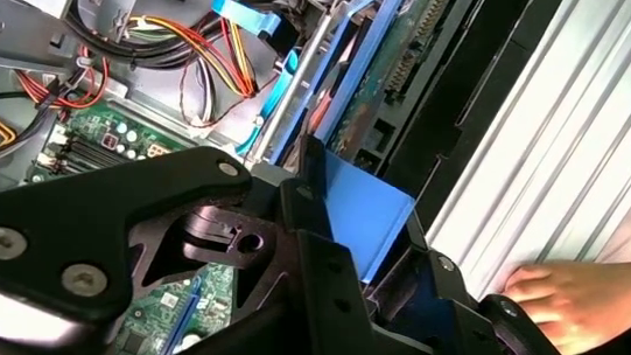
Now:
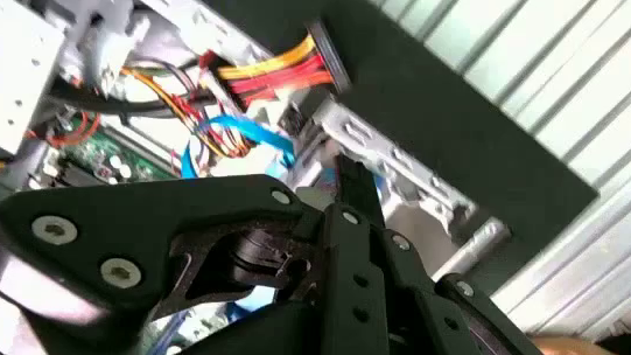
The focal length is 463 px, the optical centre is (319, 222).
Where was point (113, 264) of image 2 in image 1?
on the gripper
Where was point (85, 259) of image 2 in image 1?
on the gripper
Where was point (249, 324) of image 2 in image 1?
on the gripper
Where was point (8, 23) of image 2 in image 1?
out of view
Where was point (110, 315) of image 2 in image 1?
on the gripper
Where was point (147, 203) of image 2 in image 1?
on the gripper
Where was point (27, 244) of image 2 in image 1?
on the gripper
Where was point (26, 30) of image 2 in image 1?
out of view
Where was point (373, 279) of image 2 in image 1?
on the gripper
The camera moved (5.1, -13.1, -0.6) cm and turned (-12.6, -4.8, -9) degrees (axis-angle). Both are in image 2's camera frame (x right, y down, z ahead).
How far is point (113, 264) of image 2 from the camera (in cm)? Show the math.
Same point in image 1: it moves with the camera, so can't triangulate
Depth: about 7.2 cm
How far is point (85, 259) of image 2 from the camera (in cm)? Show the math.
Same point in image 1: it moves with the camera, so can't triangulate
Depth: about 7.0 cm
